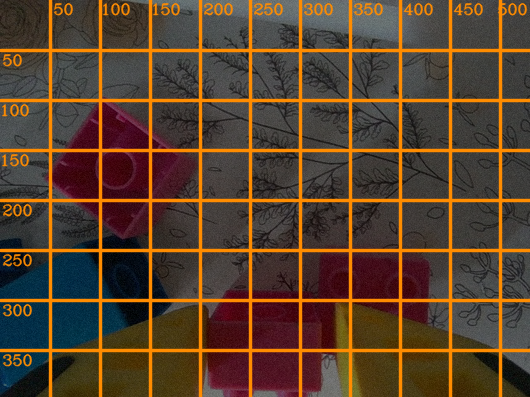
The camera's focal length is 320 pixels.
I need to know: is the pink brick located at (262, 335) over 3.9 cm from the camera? Yes.
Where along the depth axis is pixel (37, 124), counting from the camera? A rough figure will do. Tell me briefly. Looks like 12 cm.
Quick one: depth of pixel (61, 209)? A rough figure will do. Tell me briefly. 12 cm, roughly.
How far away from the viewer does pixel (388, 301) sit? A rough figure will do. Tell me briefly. Approximately 10 cm.
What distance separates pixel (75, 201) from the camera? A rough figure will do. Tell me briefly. Estimated at 10 cm.
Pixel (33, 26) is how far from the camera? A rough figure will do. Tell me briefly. Roughly 12 cm from the viewpoint.
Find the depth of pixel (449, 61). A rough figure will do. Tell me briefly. Roughly 12 cm from the viewpoint.
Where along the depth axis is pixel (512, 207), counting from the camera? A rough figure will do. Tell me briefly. Close to 12 cm.
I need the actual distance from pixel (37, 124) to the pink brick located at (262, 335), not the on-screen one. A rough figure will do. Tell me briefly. Roughly 11 cm in a straight line.
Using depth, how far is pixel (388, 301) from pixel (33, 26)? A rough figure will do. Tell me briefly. Around 16 cm, point to point.
